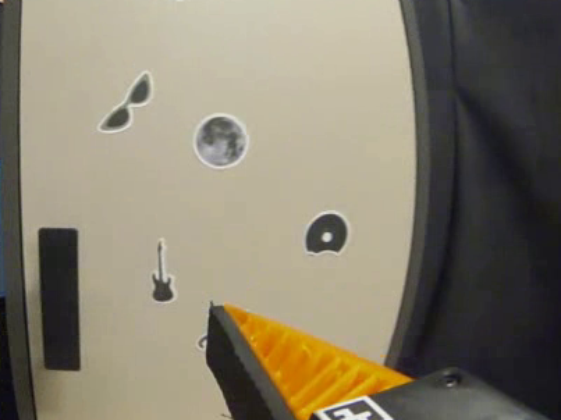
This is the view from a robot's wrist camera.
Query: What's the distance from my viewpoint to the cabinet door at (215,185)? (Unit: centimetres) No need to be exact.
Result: 36 cm.
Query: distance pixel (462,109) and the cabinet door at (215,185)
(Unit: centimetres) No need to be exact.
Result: Estimated: 96 cm.
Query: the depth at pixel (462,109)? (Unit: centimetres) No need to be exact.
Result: I'd say 112 cm.
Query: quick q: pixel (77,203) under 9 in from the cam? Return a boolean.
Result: false
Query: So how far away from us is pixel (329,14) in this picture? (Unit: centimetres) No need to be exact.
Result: Approximately 37 cm.
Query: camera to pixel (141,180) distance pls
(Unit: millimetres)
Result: 341 mm or so.
